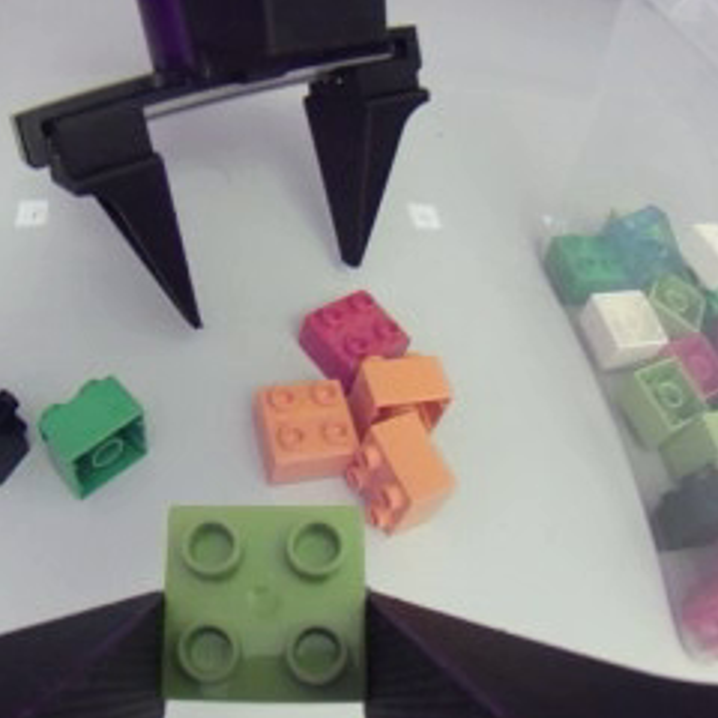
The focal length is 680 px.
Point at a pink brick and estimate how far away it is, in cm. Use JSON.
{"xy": [348, 330], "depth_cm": 26.6}
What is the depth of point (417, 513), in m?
0.231
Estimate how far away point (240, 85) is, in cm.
21.4
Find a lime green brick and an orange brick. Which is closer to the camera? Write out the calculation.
Lime green brick: at (261, 644), depth ≈ 9.5 cm
Orange brick: at (303, 420), depth ≈ 24.3 cm
Compare the depths: 9.5 < 24.3
Closer: lime green brick
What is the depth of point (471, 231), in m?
0.337
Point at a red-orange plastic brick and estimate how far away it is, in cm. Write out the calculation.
Pixel: (402, 387)
Endpoints: (351, 391), (450, 391)
Size in the image = 450 - 351 = 99 px
True size ≈ 3.6 cm
Depth = focal length * true size / size in the image = 680 * 3.6 / 99 = 24.7 cm
